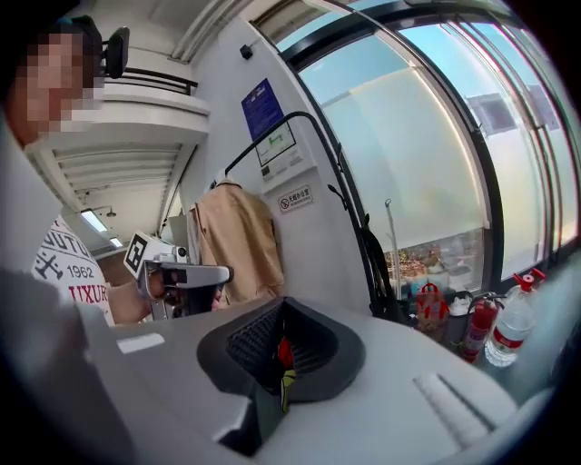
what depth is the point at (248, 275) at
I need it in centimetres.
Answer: approx. 72.2 cm
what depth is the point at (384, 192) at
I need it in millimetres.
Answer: approx. 824 mm
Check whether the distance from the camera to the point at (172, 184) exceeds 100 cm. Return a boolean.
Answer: true
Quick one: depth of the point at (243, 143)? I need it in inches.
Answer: approx. 36.7 in
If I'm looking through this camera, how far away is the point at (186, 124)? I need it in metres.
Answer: approx. 1.015 m
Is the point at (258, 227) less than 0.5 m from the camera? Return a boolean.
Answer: false
